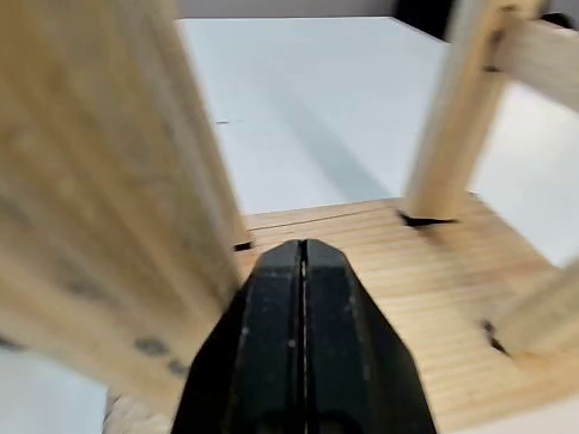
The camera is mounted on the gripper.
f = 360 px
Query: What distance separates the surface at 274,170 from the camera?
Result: 12 inches
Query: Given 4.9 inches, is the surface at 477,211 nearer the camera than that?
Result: no
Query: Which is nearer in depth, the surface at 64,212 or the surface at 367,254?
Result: the surface at 64,212
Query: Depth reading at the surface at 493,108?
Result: 7 inches
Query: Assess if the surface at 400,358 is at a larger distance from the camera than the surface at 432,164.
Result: no
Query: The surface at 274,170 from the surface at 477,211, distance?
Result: 6 inches
